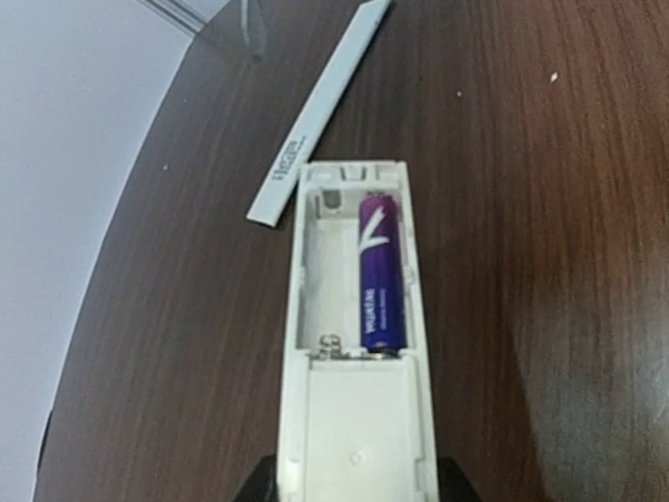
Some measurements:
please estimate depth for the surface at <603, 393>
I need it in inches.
Looks like 4 in.
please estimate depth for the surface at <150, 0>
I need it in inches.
Looks like 27 in.
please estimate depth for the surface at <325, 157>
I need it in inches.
Looks like 9 in.
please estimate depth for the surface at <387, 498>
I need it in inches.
Looks like 3 in.
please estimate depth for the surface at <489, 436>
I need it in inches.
Looks like 5 in.
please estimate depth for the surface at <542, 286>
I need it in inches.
Looks like 5 in.
